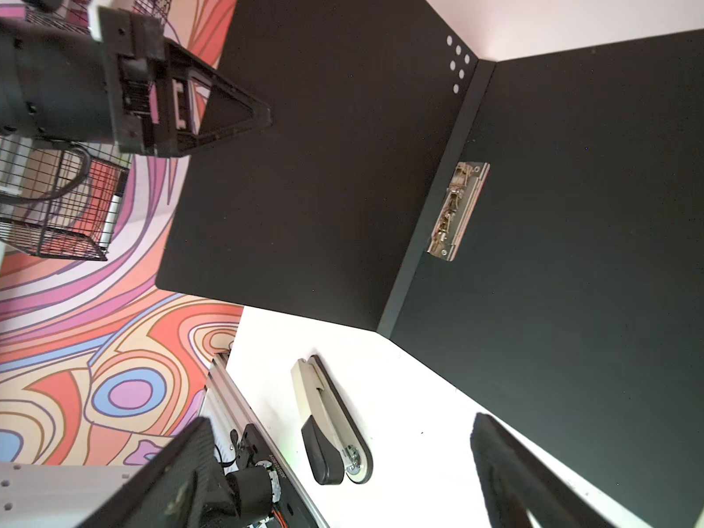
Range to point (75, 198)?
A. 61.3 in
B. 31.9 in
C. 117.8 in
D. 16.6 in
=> D
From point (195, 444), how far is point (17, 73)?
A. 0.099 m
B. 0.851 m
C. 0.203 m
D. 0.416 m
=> C
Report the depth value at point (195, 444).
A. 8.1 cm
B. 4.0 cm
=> A
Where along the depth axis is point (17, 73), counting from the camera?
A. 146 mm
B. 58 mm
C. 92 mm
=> A
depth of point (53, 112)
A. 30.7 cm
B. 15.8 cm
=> B
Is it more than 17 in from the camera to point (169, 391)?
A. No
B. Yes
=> B
